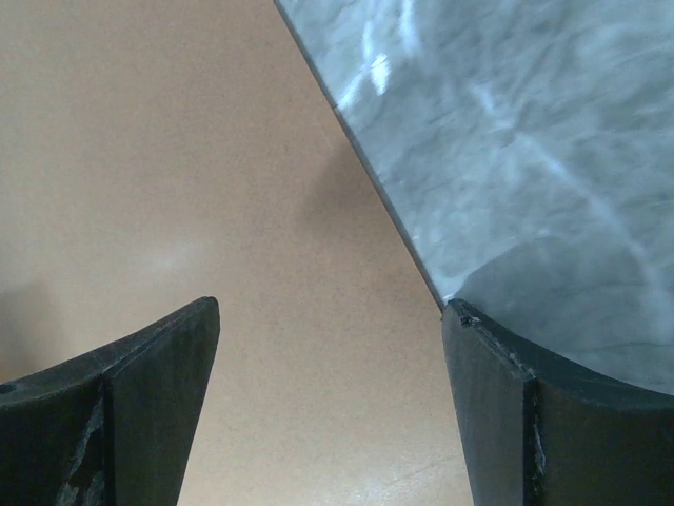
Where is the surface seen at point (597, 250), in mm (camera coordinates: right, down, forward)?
(69, -1, 119)

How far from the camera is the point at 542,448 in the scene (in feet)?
0.237

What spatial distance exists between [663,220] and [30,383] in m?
0.139

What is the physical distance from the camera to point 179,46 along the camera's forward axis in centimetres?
20.8

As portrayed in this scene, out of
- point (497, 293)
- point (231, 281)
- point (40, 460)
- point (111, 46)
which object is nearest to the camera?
point (40, 460)

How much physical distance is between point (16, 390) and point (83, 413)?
0.039 ft

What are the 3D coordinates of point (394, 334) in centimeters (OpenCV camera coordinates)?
(2.1, 3.0, 16.7)

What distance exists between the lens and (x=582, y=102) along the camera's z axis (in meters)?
0.113

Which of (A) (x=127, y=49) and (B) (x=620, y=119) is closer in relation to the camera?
(B) (x=620, y=119)

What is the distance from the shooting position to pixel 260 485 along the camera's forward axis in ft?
0.783

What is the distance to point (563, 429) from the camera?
6.5 centimetres

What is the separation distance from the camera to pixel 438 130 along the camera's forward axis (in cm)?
14.1

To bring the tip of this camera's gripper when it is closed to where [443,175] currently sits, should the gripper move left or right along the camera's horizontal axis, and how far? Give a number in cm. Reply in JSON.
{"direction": "right", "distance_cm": 3.6}

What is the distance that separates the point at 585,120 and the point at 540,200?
2.3 cm

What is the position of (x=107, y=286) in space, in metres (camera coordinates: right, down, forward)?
(-0.147, 0.021, 0.296)

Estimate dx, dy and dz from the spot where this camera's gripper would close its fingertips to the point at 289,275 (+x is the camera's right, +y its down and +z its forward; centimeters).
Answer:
(-1.8, -0.8, 4.6)

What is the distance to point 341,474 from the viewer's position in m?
0.200

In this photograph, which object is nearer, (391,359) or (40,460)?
(40,460)

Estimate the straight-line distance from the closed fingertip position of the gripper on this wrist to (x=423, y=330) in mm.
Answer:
35

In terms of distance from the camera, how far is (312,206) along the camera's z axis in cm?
17.8

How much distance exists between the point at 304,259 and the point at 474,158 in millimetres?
81

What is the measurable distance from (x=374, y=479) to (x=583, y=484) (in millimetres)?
142

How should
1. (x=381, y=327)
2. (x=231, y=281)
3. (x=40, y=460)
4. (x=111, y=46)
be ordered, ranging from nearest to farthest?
(x=40, y=460) → (x=381, y=327) → (x=231, y=281) → (x=111, y=46)

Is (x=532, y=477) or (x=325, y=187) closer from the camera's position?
(x=532, y=477)

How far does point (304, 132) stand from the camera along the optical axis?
17.2 centimetres

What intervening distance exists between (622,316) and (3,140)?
0.444 metres

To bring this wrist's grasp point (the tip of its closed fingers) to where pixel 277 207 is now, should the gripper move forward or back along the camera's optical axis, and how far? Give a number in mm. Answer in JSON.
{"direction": "forward", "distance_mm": 42}
